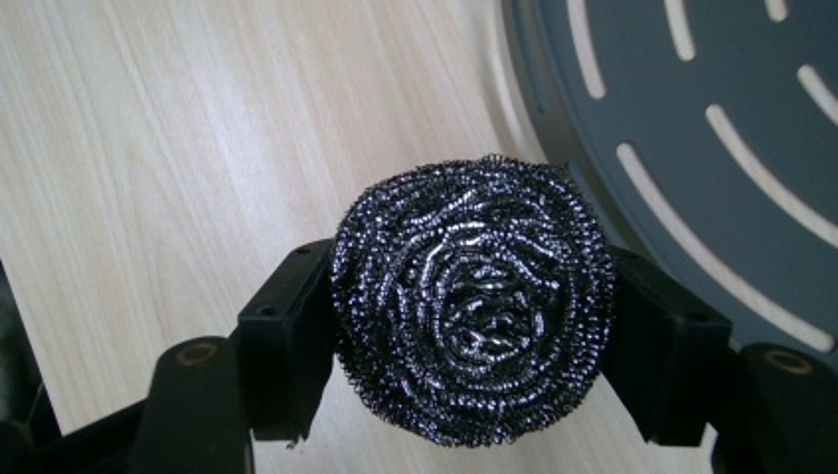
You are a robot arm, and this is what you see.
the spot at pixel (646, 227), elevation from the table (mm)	0
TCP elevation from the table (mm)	69
